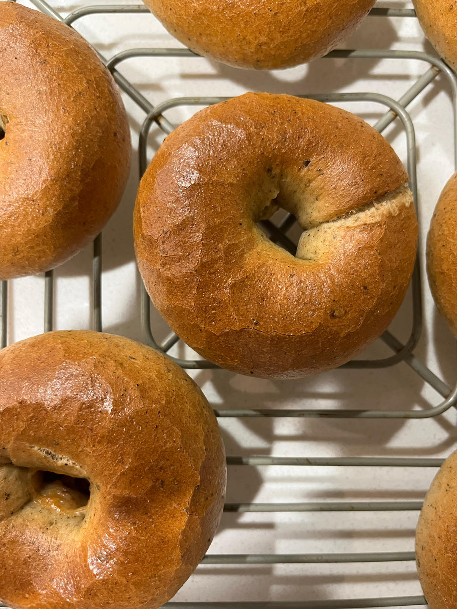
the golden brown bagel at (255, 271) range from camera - 20.4 cm.
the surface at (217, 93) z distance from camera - 26.2 cm.
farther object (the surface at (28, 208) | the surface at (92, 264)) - The surface at (92, 264).
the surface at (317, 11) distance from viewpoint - 21.5 cm.
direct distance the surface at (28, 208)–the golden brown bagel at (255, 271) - 8.4 cm.
